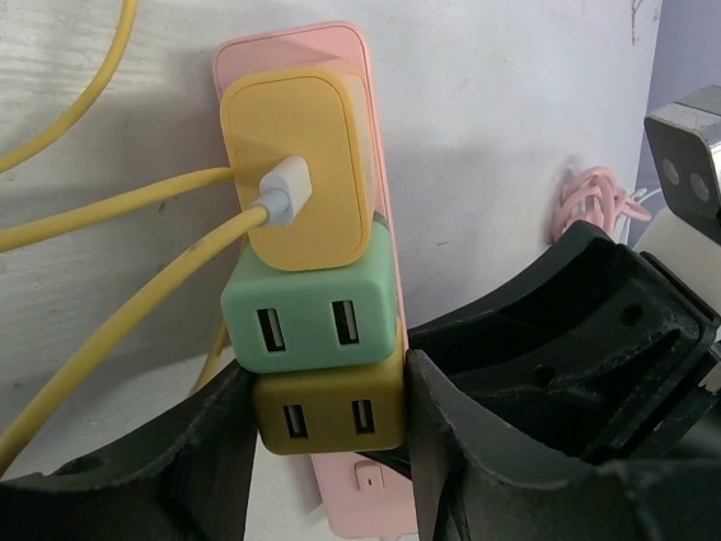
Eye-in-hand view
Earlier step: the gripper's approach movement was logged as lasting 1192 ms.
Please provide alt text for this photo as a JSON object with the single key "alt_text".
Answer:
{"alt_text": "A black gripper around stacked yellow and green blocks on a pink strip, with yellow cables nearby."}
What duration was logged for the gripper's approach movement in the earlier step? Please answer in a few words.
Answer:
1192 ms
Please tell me the depth of the coil at (590, 200) as seen from the camera. Reply in plain English.
Answer:
Approximately 14.9 inches.
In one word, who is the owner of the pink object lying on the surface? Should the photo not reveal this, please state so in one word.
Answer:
Unknown
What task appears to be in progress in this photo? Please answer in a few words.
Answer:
Plugging in or unplugging an adapter
